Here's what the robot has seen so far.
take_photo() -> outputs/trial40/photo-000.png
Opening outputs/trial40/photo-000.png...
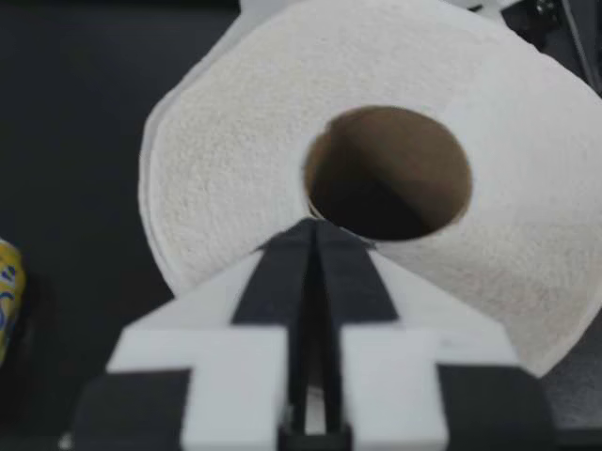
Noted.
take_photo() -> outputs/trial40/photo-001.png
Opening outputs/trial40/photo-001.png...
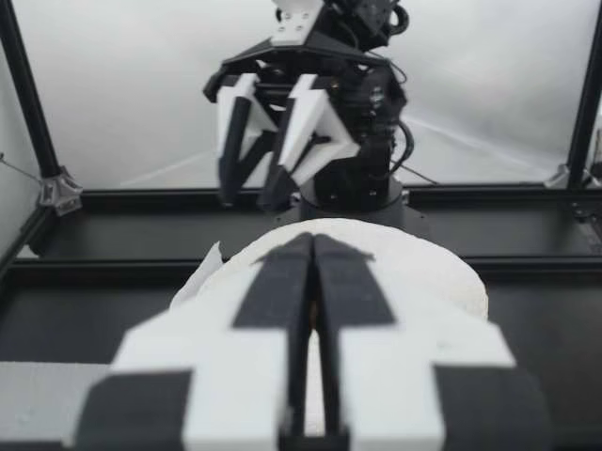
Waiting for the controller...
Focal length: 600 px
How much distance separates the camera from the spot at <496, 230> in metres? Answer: approximately 0.668 meters
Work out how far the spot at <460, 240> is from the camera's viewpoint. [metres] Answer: approximately 0.655 meters
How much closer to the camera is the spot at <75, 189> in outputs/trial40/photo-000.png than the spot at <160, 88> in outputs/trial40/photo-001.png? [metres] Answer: 0.336 meters
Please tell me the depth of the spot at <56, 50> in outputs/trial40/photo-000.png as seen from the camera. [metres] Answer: approximately 0.406 meters
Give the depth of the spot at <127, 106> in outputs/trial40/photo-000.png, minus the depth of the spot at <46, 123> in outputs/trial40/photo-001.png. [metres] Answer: -0.311 meters
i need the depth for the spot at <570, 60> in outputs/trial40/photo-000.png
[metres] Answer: approximately 0.407 meters
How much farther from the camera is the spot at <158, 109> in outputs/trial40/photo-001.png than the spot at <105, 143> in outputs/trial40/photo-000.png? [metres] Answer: 0.340 meters
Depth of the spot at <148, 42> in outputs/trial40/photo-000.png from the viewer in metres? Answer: approximately 0.407 meters
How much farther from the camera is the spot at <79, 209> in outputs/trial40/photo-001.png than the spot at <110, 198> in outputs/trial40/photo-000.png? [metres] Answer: 0.361 meters
